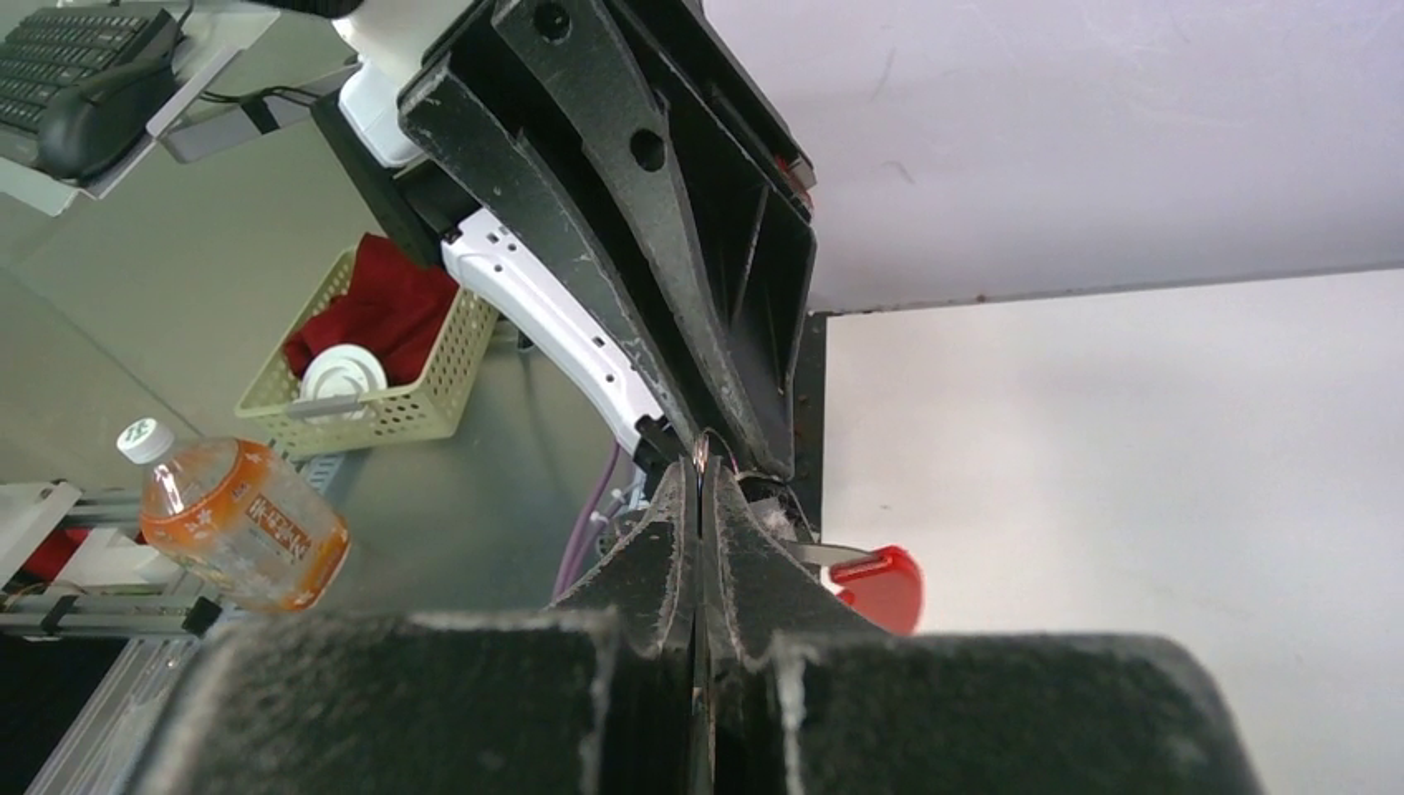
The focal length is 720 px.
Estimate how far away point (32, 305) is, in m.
1.168
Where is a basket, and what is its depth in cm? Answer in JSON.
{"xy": [411, 413], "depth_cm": 69.6}
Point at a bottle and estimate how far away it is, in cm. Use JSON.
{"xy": [240, 522], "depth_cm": 54.0}
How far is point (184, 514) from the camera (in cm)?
51.6
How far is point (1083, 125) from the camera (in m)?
0.611
